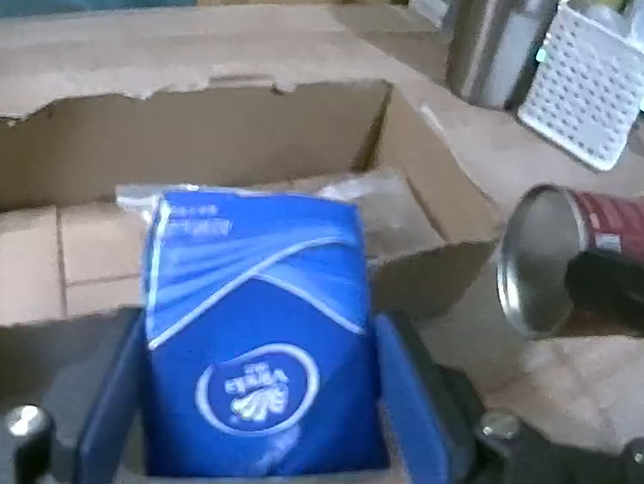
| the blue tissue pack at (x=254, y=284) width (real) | 49mm |
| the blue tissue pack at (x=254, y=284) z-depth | 116mm |
